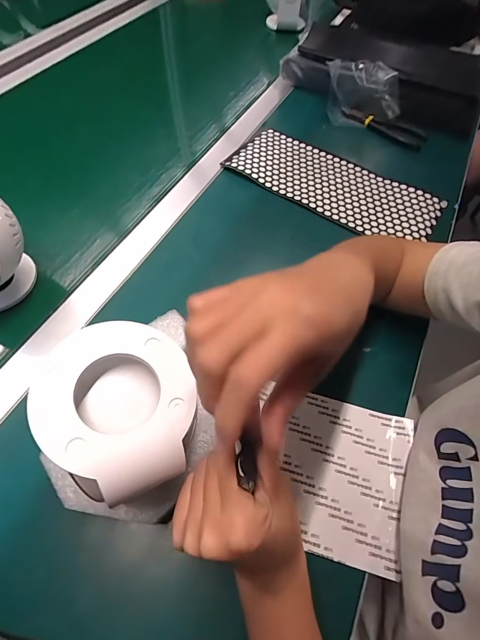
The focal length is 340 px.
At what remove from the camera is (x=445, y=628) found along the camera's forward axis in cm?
20.5

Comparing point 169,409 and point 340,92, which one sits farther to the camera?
point 340,92

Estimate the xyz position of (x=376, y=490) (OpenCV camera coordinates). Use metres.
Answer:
(0.124, 0.155, 0.304)

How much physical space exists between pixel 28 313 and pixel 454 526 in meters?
0.477

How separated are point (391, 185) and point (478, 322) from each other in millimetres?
314

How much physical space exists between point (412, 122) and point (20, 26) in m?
1.070

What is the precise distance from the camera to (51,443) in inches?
6.99

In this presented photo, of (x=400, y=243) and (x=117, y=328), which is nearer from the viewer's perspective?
(x=117, y=328)

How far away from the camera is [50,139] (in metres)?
1.160

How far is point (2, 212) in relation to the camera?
33.0 cm

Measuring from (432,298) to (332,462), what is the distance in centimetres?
17.8

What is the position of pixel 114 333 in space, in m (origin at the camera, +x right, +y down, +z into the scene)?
(-0.079, 0.008, 0.212)

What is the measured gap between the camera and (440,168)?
25.96 inches

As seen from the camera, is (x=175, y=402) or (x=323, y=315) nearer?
(x=323, y=315)

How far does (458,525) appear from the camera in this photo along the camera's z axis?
0.241 m

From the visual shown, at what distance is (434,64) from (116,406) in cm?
98.3

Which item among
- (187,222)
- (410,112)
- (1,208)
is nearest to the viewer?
(1,208)

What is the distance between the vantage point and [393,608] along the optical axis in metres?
0.268

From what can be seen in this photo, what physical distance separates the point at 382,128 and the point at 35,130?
3.553ft

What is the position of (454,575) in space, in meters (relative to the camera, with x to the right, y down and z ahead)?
(0.137, 0.163, 0.214)

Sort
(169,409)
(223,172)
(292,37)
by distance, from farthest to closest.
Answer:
(292,37)
(223,172)
(169,409)

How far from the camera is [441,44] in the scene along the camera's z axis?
0.773 metres

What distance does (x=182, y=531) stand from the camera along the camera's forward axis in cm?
19.4
